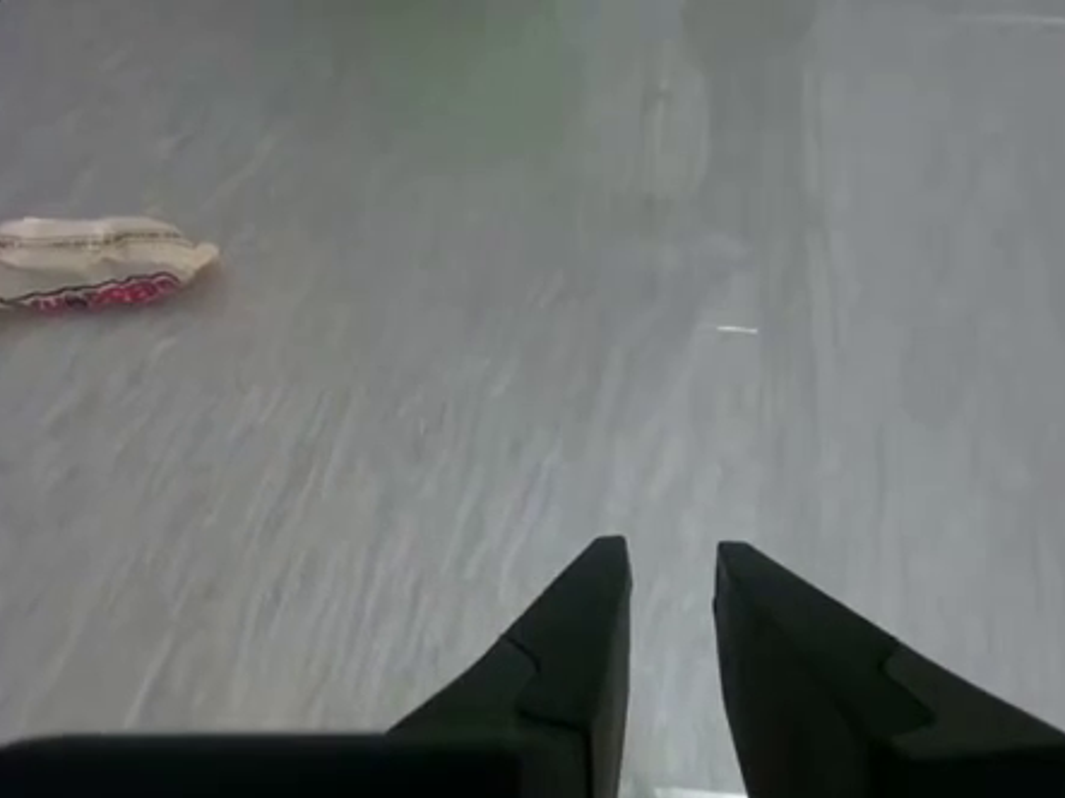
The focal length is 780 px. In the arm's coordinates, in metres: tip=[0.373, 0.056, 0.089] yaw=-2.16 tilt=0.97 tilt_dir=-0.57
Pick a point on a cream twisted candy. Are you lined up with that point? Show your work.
Cream twisted candy: at (49, 265)
Spot straight below the gripper: (662, 735)
Error right in the picture ≈ -0.180 m
Error up in the picture ≈ 0.129 m
Picture right, in the arm's axes = (cos(yaw), sin(yaw)) = (cos(-2.16), sin(-2.16)) = (-0.556, -0.831)
Picture up, in the arm's axes = (-sin(yaw), cos(yaw)) = (0.831, -0.556)
Move = error right * picture right + error up * picture up = -0.180 * (-0.556, -0.831) + 0.129 * (0.831, -0.556) = (0.207, 0.078) m
Goal = tip + move = (0.373, 0.056) + (0.207, 0.078) = (0.580, 0.134) m
Distance to move = sqrt(0.207^2 + 0.078^2) = 0.221 m
Lined up (within 0.02 m)? 0.221 >= 0.02, so no
